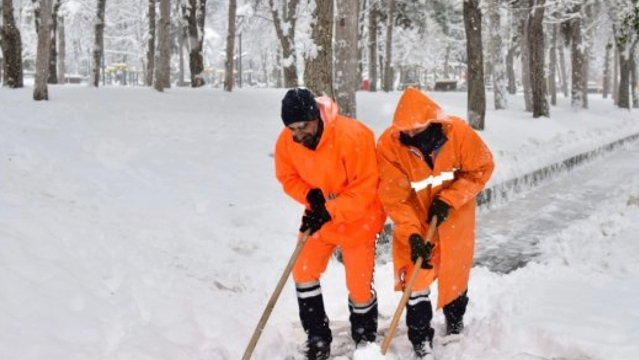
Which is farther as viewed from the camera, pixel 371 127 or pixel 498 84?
pixel 498 84

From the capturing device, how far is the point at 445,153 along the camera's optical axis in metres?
4.30

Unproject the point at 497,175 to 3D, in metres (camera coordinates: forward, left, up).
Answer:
(11.86, -3.28, 0.08)

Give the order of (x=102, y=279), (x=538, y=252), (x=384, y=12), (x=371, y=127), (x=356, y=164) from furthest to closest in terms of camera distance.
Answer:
(x=384, y=12)
(x=371, y=127)
(x=538, y=252)
(x=102, y=279)
(x=356, y=164)

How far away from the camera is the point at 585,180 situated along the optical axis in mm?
13582

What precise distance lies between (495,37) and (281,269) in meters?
18.5

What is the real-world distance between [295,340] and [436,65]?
62.7m

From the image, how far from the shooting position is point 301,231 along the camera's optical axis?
4398 mm

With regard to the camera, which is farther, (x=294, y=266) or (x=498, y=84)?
(x=498, y=84)

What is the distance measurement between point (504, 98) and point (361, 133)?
20464 mm

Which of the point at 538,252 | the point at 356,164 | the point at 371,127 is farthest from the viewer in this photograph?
the point at 371,127

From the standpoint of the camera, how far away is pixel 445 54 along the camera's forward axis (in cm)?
4982

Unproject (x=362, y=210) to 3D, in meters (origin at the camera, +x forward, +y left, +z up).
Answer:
(4.17, -0.28, -0.20)

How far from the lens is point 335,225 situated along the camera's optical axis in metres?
4.23

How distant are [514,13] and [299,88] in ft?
79.6

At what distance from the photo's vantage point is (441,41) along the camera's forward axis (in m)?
37.8

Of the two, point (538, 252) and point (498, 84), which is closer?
point (538, 252)

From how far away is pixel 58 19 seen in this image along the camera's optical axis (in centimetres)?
2971

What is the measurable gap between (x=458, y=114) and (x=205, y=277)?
14.8 m

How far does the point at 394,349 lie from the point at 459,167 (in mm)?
1342

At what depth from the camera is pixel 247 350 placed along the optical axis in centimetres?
409

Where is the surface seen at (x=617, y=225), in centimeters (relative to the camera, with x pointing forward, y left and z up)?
(833, -387, -59)

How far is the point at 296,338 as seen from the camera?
491 cm
